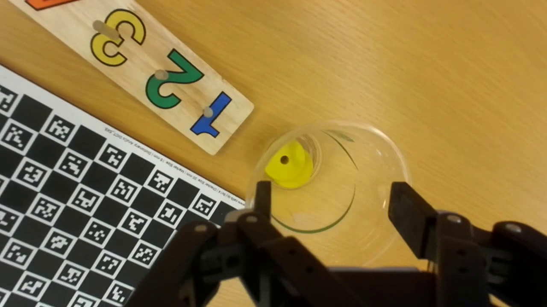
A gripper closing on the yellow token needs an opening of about 1.5 inches.
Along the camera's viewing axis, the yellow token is 10.6 inches out.
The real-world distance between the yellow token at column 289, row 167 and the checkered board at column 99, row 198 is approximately 6.0 inches.
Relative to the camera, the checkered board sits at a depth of 9.6 inches.
